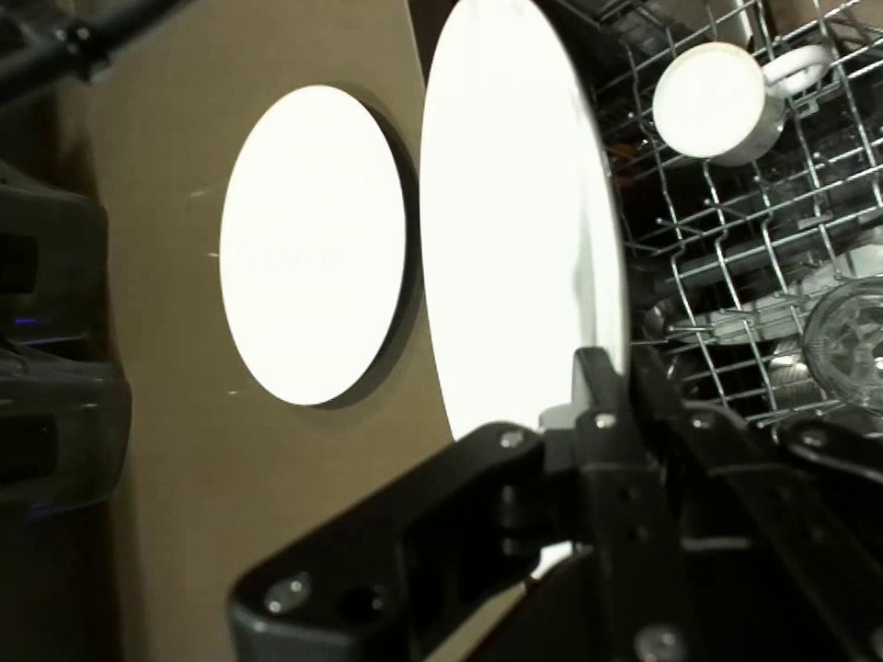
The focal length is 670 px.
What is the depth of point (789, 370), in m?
0.58
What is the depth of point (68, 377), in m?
0.62
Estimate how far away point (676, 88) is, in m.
0.52
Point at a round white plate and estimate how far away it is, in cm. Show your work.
Location: (313, 219)
Endpoints: (303, 403), (322, 87)
Span in pixels = sqrt((322 - 303)^2 + (403 - 87)^2) = 317 px
Real span ≈ 20.0 cm
Depth = focal length * real span / span in pixels = 670 * 20.0 / 317 = 42.3 cm
